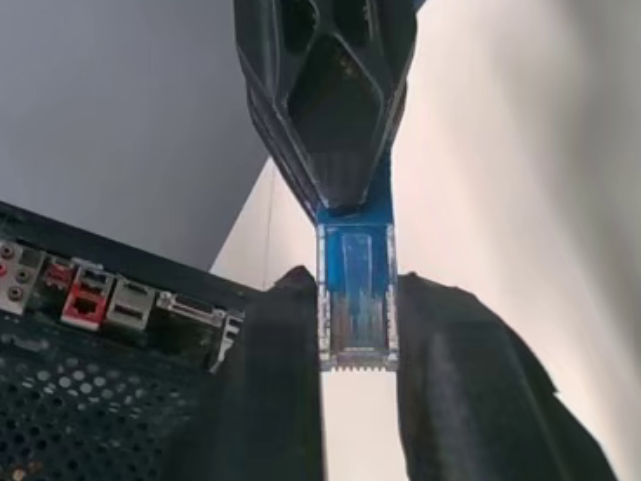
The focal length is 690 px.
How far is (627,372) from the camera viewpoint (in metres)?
0.167

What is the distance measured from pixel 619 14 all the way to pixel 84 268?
10.84 inches

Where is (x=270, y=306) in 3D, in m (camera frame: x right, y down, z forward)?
(-0.006, 0.009, 0.088)

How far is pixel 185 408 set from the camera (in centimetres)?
33.9

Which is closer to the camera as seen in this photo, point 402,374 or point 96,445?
point 402,374

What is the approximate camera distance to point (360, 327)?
0.095 meters

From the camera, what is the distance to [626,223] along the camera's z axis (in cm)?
18.5

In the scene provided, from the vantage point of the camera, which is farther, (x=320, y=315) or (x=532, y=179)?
(x=532, y=179)

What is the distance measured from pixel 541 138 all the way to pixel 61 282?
0.244m

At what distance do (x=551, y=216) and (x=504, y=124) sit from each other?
59 millimetres

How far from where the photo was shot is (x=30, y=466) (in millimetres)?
292

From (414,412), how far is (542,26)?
21.7 cm

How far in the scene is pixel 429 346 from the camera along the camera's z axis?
0.264 feet

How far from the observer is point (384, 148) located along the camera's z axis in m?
0.104

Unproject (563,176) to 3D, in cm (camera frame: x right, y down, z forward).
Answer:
(7.7, -2.0, 21.7)

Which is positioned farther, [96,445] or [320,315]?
[96,445]

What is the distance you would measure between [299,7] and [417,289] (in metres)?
0.044

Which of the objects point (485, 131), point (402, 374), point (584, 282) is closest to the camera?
point (402, 374)

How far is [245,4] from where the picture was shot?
103 millimetres

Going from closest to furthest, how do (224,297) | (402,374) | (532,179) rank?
1. (402,374)
2. (532,179)
3. (224,297)

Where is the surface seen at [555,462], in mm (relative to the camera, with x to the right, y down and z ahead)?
(22, 21, 63)

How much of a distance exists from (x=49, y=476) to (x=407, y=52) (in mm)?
268

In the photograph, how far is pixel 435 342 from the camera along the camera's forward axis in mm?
80
